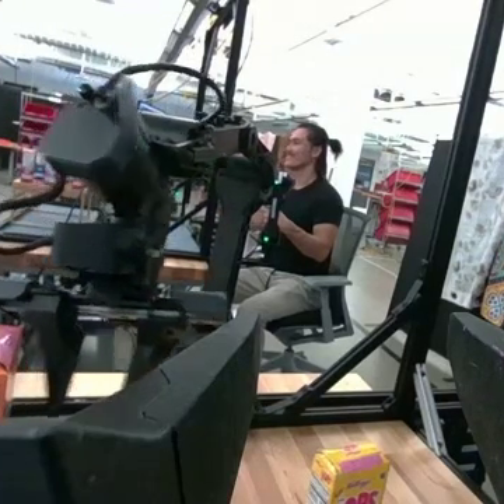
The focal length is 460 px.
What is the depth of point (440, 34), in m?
4.64
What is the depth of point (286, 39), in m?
4.89
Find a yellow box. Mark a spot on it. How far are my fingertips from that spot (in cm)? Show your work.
Where the fingertips would meet: at (361, 335), depth ≈ 11.0 cm
Yellow box: at (349, 469), depth ≈ 47.0 cm
Ahead = object depth − fingertip depth = 47.0 − 11.0 = 36.0 cm
Right of the fingertips ≈ 2.1 cm
Down from the fingertips ≈ 20.3 cm
Straight-line distance = √(ahead² + right² + down²) = √(36.0² + 2.1² + 20.3²) = 41.4 cm
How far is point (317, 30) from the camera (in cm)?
486.9
